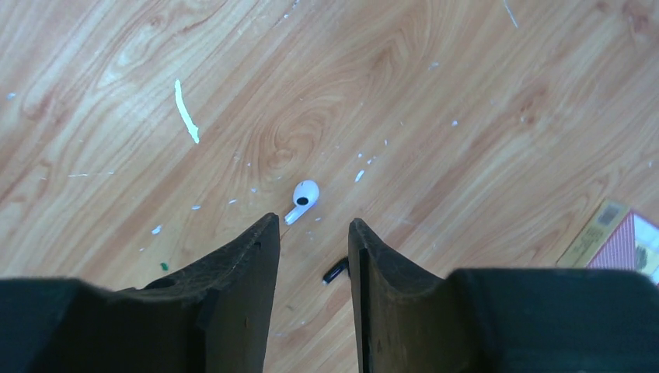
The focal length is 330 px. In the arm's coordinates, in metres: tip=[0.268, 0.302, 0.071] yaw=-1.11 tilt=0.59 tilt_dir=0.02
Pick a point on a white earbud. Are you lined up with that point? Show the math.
White earbud: pixel (308, 192)
Spot straight below the gripper: (290, 182)
Offset right in the image ≈ 0.011 m
Offset up in the image ≈ -0.008 m
Image right, in the arm's axes = (cos(yaw), sin(yaw)) = (cos(-1.11), sin(-1.11)) = (0.445, -0.896)
Image up, in the arm's axes = (-sin(yaw), cos(yaw)) = (0.896, 0.445)
Move = offset right · image right + offset up · image up = 0.011 · (0.445, -0.896) + (-0.008) · (0.896, 0.445) = (-0.002, -0.013) m
New position = tip + move = (0.268, 0.302) + (-0.002, -0.013) = (0.266, 0.289) m
Length of the move = √((-0.002)² + (-0.013)²) = 0.013 m
Lined up (within 0.02 m)? 0.013 < 0.02, so yes
